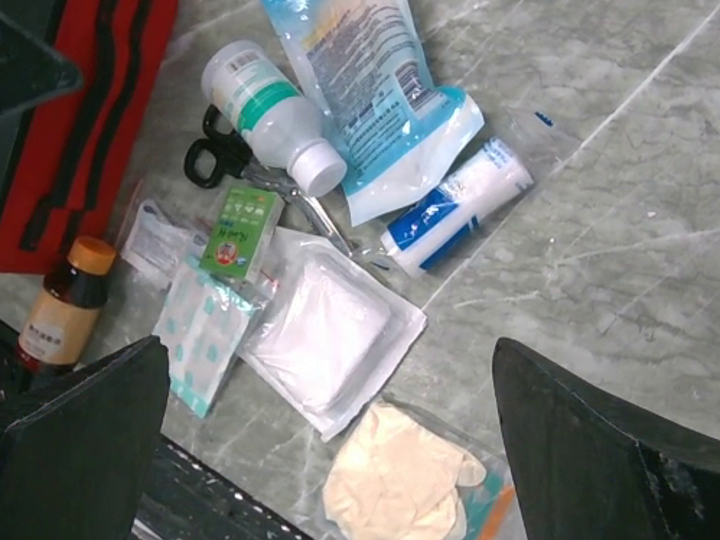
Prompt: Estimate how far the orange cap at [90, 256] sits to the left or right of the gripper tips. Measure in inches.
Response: 6.9 to the left

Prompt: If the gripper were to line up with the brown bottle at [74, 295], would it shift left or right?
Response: left

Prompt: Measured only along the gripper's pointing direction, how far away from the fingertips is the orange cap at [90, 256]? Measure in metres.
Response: 0.179

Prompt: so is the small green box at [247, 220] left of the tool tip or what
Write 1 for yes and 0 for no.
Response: 1

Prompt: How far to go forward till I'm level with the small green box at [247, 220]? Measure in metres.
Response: 0.170

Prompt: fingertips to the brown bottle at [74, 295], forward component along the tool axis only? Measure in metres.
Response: 0.160

